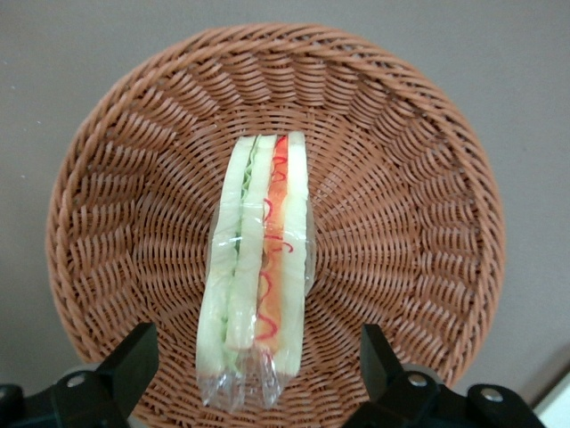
From where the picture was taken, the wrapped sandwich @ <256, 276> is about 17 cm away.
The basket @ <409, 223> has a depth from the camera of 26 cm.
The distance from the wrapped sandwich @ <256, 276> to pixel <165, 233> is 12 cm.
Measured from the camera, pixel <165, 233> is 26 cm away.
